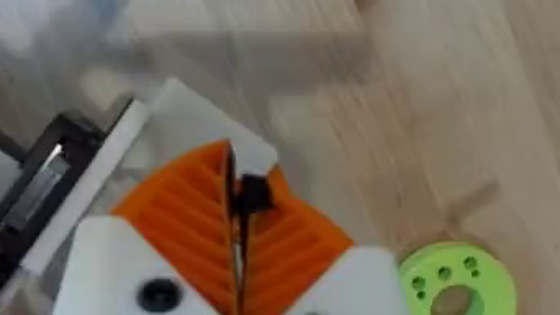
Is point (388,310) nearer the camera than the holder located at (84,171), or is it the reverse?
Answer:
Between point (388,310) and the holder located at (84,171), the one more in the foreground is point (388,310).
checking depth order, point (436,260) or point (154,145) nearer the camera?
Answer:
Comparing point (436,260) with point (154,145), the nearer to the camera is point (154,145).
In three-dimensional space, how far apart are the holder located at (84,171) and point (388,310) in cm?
Answer:
Straight-line distance, the holder located at (84,171) to point (388,310): 11.8 centimeters.
Camera-to-point (252,79) range in cm?
Answer:
Seen from the camera, point (252,79) lies at a depth of 40.0 centimeters.
Range to point (405,158) in cm?
Answer:
Along the camera's viewing axis, point (405,158) is 42.5 centimeters out.
Tell me the distance from the viewpoint to point (359,99). Give it in cm.
Answer:
The estimated depth of point (359,99) from the camera is 41.3 centimeters.
i need the depth for point (15,86)
Give it in cm.
Answer:
The range from the camera to point (15,86) is 37.8 centimeters.
